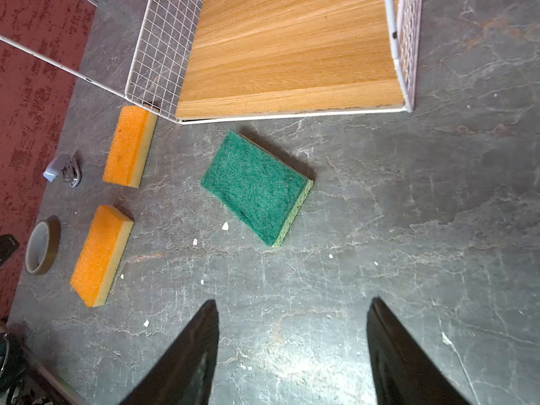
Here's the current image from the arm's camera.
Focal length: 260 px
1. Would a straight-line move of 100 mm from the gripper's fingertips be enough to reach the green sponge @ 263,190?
no
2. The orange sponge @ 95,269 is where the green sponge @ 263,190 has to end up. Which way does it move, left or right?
left
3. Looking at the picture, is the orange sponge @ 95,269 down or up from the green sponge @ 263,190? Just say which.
down
